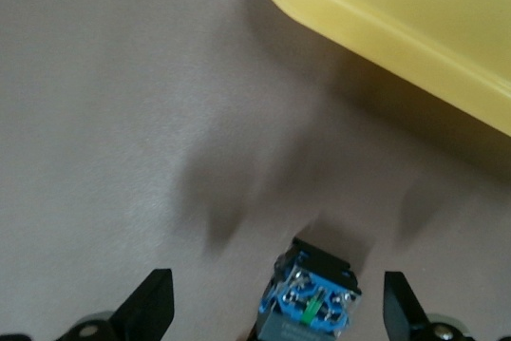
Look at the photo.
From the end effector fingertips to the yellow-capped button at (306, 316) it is 1.9 cm.
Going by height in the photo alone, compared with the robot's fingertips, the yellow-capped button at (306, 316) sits lower.
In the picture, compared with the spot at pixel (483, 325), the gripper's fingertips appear higher.
